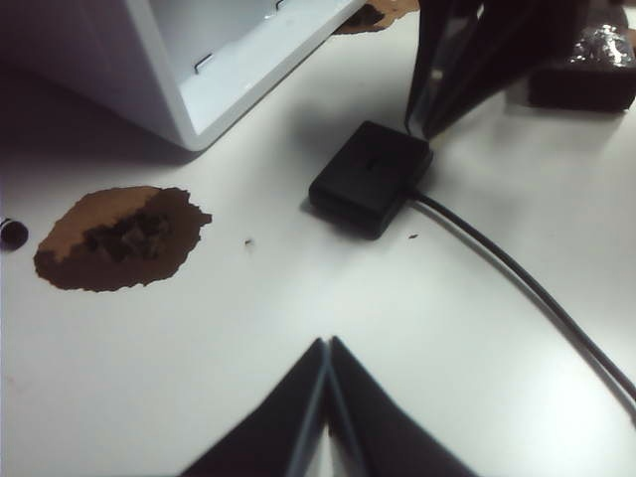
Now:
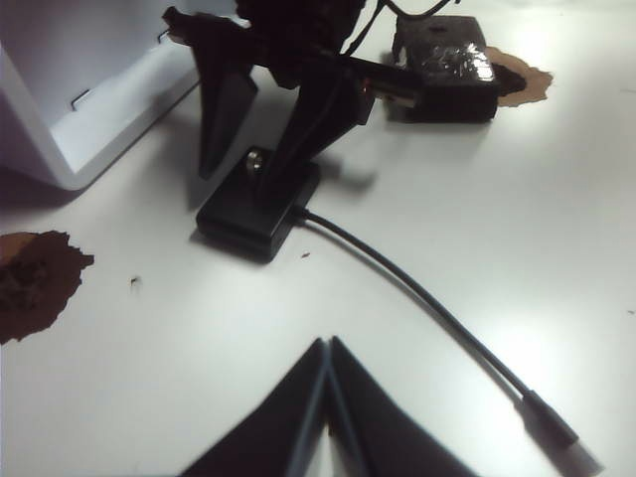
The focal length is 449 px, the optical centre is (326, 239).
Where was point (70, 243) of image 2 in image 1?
[190, 201]
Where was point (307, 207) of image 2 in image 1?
[418, 187]
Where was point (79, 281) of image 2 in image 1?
[199, 238]
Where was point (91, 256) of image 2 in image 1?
[210, 215]
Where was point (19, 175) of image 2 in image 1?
[145, 131]
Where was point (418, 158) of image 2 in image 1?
[540, 145]
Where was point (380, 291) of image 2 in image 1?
[489, 282]
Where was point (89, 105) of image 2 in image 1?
[211, 69]
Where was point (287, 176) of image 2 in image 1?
[403, 154]
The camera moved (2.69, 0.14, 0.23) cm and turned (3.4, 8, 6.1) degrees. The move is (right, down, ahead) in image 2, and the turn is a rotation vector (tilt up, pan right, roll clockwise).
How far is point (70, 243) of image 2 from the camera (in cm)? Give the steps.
Match in image 1: (190, 201)
Lens distortion: small
With the camera's turn undone = (190, 201) rotated by (-3.4, -8, -6.1) degrees = (116, 245)
Parallax in x = 116 − 70 = 46 px
Pixels from centre = 116 − 326 = -210 px
Depth = (focal length × move right − pixels from centre × move ahead) ÷ parallax = (449 × 2.69 − (-210) × 0.23) ÷ 46 = (1207.81 − (-48.3)) ÷ 46 = 1256.11 ÷ 46 = 27.3 cm
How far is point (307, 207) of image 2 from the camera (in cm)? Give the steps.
Match in image 1: (418, 187)
Lens distortion: small
With the camera's turn undone = (418, 187) rotated by (-3.4, -8, -6.1) degrees = (349, 209)
Parallax in x = 349 − 307 = 42 px
Pixels from centre = 349 − 326 = 23 px
Depth = (focal length × move right − pixels from centre × move ahead) ÷ parallax = (449 × 2.69 − 23 × 0.23) ÷ 42 = (1207.81 − 5.29) ÷ 42 = 1202.52 ÷ 42 = 28.6 cm
